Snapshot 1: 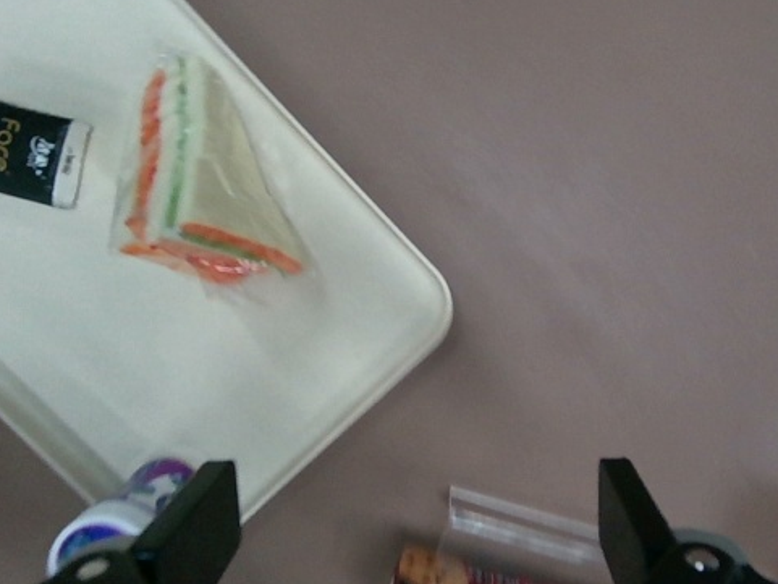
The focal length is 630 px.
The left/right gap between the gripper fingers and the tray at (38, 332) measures 0.266 m to the left.
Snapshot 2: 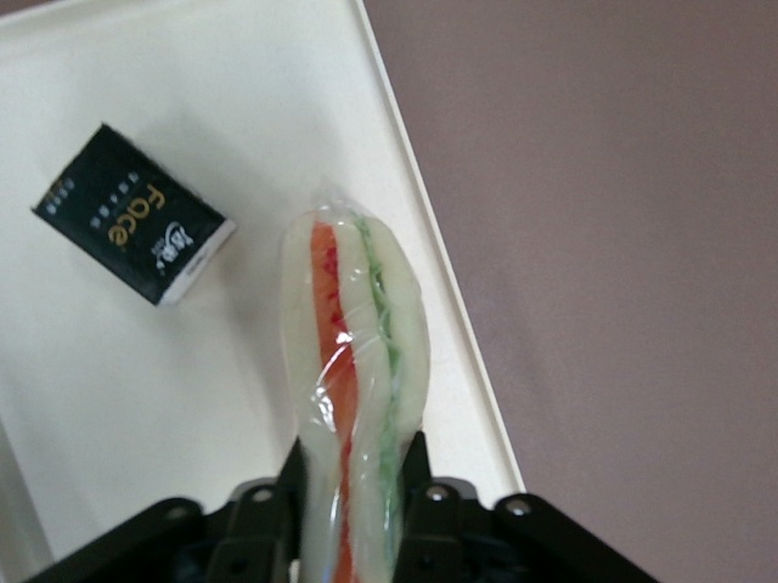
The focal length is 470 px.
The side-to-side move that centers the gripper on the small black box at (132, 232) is 0.112 m to the left.
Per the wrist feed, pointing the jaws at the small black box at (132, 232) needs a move up.
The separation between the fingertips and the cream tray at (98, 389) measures 0.171 m.
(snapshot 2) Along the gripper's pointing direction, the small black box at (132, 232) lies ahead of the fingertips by 0.069 m.
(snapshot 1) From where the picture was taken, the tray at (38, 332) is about 0.398 m away.
